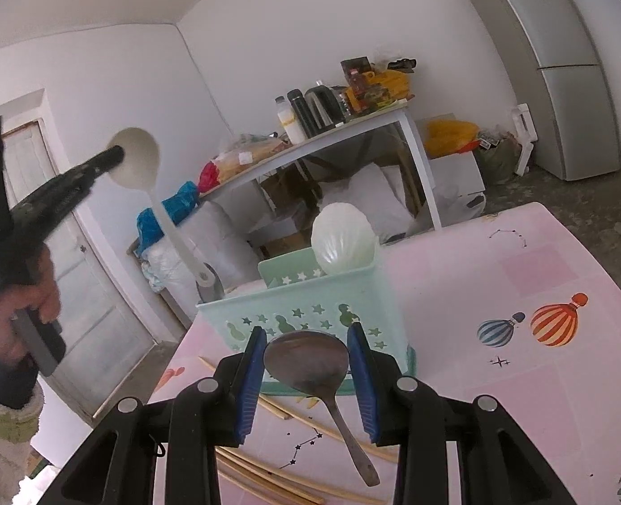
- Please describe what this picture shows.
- A gripper in the foreground holds a metal spoon in front of a mint green basket on a patterned table, while a hand on the left operates another gripper holding a pale spoon in a room with a cluttered table at the back.
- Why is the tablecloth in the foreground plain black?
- The tablecloth is not plain black; it is pink with printed designs.
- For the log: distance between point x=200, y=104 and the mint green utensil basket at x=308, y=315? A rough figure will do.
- roughly 271 cm
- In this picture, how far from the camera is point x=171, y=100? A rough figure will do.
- roughly 195 cm
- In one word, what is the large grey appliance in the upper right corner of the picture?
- Refrigerator
